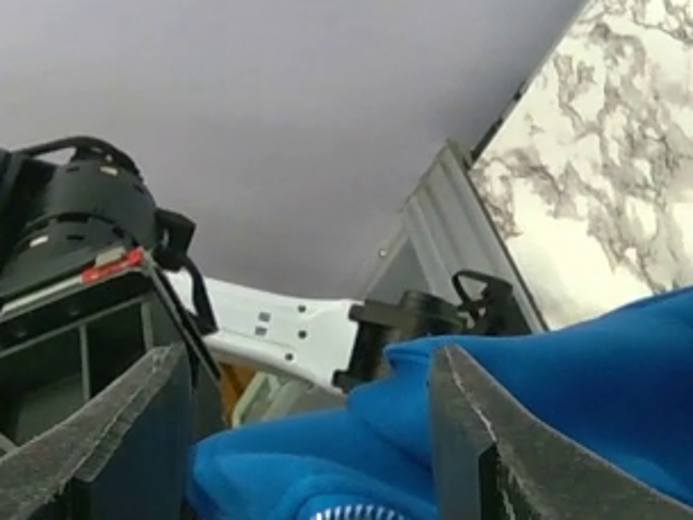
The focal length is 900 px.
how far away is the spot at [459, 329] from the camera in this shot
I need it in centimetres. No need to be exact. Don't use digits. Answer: Sixty-one centimetres.
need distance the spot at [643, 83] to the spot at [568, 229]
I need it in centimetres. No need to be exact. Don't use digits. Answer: Twelve centimetres.
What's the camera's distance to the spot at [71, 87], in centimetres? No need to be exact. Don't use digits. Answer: Seventy-seven centimetres.
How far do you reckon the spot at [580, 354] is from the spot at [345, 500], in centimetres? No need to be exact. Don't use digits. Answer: Fourteen centimetres.
